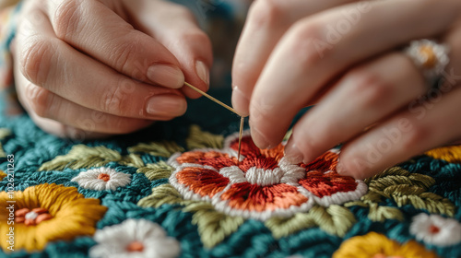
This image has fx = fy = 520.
When the red flower motif at (261, 180) is compared to the white daisy at (101, 179), the one with the greater longest dimension is the red flower motif.
The red flower motif at (261, 180) and the white daisy at (101, 179) sit about 0.054m from each other.
As far as I can tell, the white daisy at (101, 179) is 0.177m from the camera.
